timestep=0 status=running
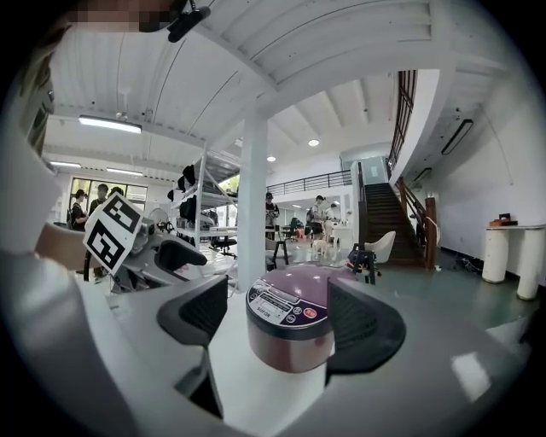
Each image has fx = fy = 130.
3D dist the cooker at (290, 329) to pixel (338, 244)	3.37 metres
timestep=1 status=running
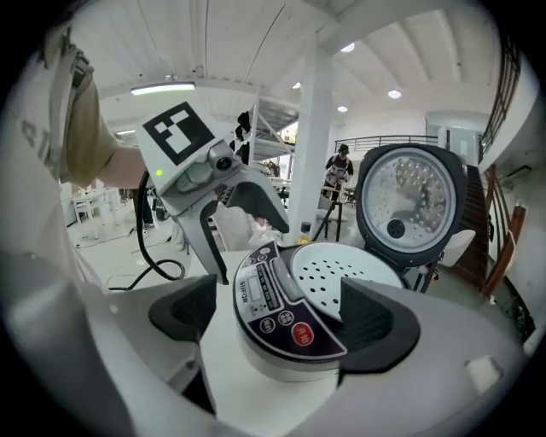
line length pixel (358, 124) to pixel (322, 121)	6.17 metres
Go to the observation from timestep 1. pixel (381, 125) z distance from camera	3.85 metres
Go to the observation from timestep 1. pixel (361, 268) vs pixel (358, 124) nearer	pixel (361, 268)
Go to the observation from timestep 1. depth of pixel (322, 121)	1.00 metres
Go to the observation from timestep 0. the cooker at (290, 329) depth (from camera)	0.17 metres
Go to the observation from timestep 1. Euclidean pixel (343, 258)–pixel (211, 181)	0.35 metres
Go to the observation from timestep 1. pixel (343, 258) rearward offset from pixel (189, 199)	0.19 metres
